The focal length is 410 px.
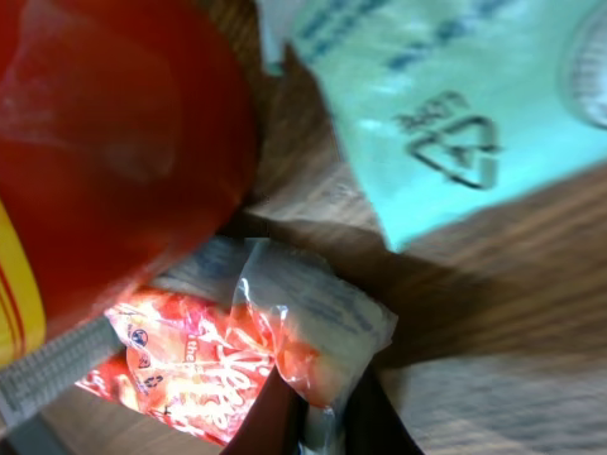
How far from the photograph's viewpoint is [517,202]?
65mm

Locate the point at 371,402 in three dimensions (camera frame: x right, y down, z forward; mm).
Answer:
(12, 30, 69)

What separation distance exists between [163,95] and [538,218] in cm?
6.3

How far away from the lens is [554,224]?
63mm

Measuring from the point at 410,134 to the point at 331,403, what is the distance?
50 mm

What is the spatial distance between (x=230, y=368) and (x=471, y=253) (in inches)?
2.58

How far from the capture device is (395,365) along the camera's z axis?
0.097 m

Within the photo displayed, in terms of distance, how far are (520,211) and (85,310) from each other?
0.071m

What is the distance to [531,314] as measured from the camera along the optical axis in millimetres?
71

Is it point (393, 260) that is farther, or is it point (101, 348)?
point (101, 348)

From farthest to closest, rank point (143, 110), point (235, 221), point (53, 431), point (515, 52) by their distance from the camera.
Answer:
point (53, 431), point (235, 221), point (143, 110), point (515, 52)

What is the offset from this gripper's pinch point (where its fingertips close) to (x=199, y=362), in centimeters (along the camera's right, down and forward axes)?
(-3.3, 0.1, 1.5)

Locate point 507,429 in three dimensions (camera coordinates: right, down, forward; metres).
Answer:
(0.044, 0.044, 0.086)

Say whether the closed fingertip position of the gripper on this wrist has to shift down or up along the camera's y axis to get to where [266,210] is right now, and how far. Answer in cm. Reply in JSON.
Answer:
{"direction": "up", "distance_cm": 3.9}

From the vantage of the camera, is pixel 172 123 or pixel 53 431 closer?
pixel 172 123

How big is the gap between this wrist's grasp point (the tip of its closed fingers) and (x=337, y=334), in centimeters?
2.2

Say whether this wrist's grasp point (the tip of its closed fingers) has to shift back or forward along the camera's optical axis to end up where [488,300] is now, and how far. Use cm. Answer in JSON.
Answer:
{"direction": "back", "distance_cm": 2.0}

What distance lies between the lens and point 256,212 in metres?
0.101

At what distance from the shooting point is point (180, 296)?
10.1 centimetres

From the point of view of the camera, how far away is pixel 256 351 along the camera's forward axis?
0.096 m

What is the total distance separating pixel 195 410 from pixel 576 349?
0.103m

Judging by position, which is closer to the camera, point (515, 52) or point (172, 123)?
point (515, 52)

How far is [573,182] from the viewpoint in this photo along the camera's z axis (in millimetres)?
59

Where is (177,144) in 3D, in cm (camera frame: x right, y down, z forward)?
(-2.1, -1.4, 6.8)

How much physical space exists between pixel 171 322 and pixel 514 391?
82 millimetres

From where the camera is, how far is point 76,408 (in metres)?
0.299

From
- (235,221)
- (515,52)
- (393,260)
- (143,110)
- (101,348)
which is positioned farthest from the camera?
(101,348)
